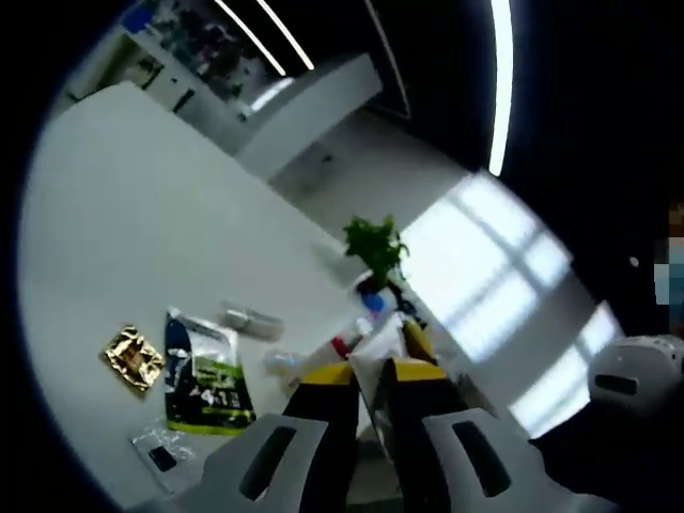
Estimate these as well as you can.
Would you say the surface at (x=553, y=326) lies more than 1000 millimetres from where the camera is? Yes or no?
yes

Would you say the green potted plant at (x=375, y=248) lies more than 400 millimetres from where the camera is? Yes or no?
yes

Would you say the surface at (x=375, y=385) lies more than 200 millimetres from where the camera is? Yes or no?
no

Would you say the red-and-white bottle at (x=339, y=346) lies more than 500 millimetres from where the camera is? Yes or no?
no

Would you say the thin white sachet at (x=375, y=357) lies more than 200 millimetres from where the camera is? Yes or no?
no

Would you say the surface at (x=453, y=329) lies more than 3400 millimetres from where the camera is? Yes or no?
no

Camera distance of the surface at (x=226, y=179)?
654 millimetres

